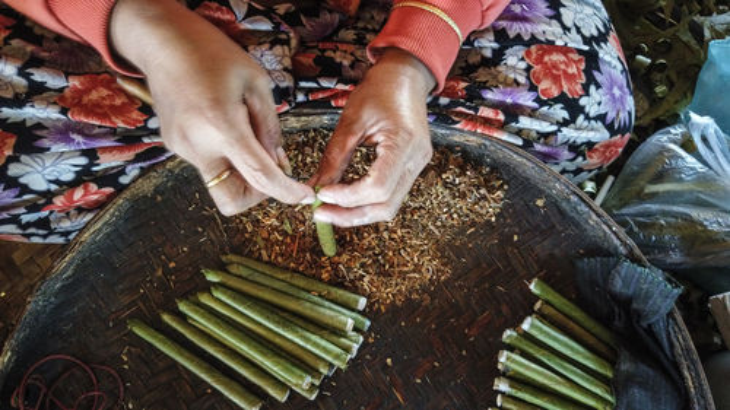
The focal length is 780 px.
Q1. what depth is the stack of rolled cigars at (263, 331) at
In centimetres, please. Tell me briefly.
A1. Depth: 61.1 cm.

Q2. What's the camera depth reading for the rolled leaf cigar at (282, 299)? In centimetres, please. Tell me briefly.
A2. Roughly 61.4 cm from the viewpoint.

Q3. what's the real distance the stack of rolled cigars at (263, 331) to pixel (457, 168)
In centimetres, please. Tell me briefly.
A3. Close to 20.3 cm.

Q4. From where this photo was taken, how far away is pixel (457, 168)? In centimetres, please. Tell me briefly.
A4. It's about 63.6 cm away.

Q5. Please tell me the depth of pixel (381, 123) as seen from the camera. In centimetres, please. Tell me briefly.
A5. The depth is 50.7 cm.

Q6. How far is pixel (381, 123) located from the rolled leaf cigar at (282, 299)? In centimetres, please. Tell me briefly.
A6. Just about 18.3 cm.

